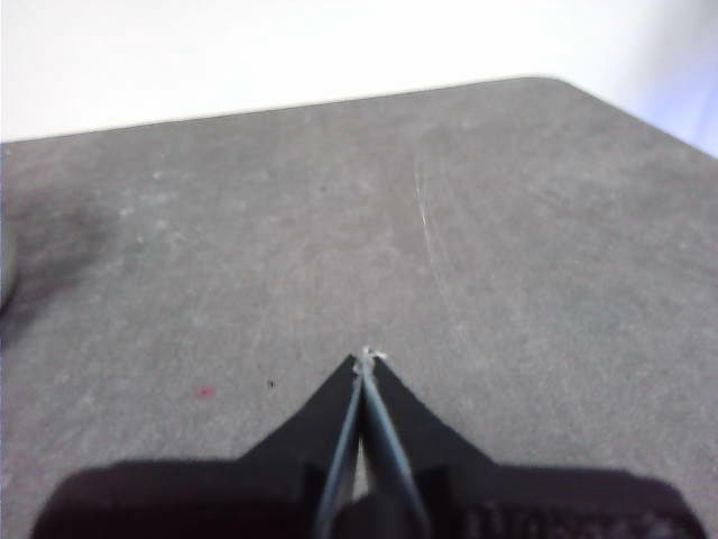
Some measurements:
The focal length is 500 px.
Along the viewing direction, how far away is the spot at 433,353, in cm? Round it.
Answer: 30 cm
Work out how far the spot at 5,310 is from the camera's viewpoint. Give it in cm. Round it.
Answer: 36 cm
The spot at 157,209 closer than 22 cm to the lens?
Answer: nope
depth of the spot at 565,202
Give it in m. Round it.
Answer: 0.44 m
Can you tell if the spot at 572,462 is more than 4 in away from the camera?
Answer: yep
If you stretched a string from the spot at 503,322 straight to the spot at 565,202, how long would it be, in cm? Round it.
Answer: 17 cm
